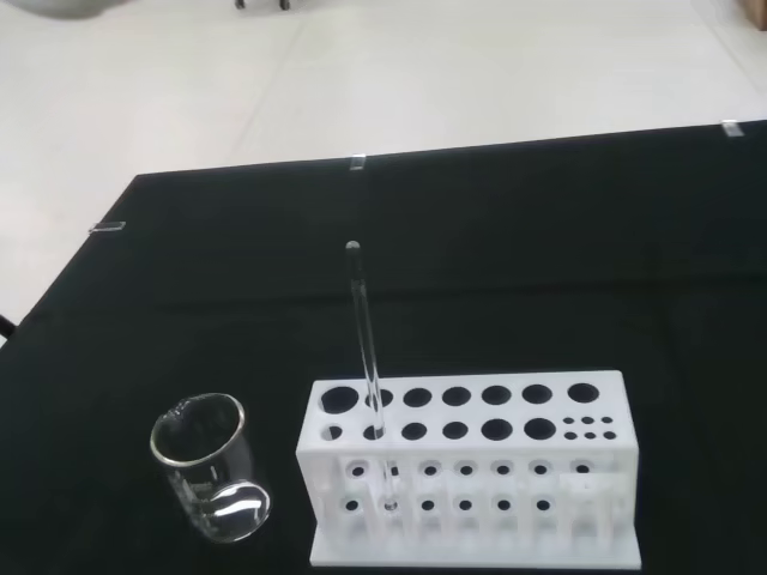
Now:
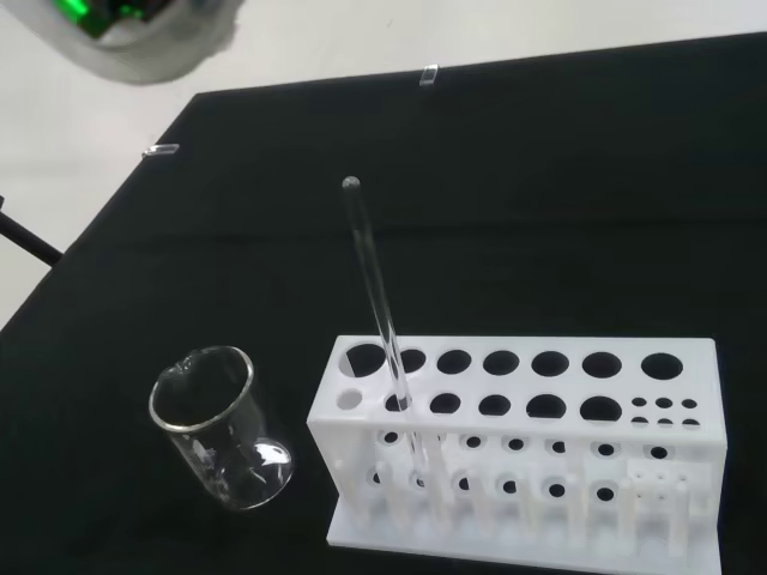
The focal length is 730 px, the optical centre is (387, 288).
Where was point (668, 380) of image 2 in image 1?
[589, 403]
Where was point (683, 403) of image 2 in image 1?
[602, 419]
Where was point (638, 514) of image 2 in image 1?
[572, 516]
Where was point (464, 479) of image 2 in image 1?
[427, 501]
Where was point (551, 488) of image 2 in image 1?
[501, 502]
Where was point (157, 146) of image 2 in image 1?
[103, 224]
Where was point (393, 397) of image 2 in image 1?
[370, 427]
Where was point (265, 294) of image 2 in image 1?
[227, 354]
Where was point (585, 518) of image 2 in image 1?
[531, 521]
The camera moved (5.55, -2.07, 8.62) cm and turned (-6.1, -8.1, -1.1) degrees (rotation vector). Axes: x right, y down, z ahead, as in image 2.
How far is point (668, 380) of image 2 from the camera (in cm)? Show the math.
Match in image 1: (589, 403)
Lens distortion: small
With the camera's turn undone = (589, 403) rotated by (6.1, 8.1, 1.1) degrees = (701, 333)
Parallax in y = 333 - 380 = -47 px
Pixels from centre = 333 - 288 = 45 px
Depth = (focal length * move down - pixels from centre * move ahead) / parallax = (730 * (-2.07) - 45 * 8.62) / (-47) = (-1511.1 - 387.9) / (-47) = -1899 / (-47) = 40.4 cm
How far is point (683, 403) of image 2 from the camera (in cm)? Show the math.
Match in image 1: (602, 419)
Lens distortion: small
With the camera's turn undone = (602, 419) rotated by (6.1, 8.1, 1.1) degrees = (714, 350)
Parallax in y = 350 - 403 = -53 px
Pixels from centre = 350 - 288 = 62 px
Depth = (focal length * move down - pixels from centre * move ahead) / parallax = (730 * (-2.07) - 62 * 8.62) / (-53) = (-1511.1 - 534.44) / (-53) = -2045.54 / (-53) = 38.6 cm
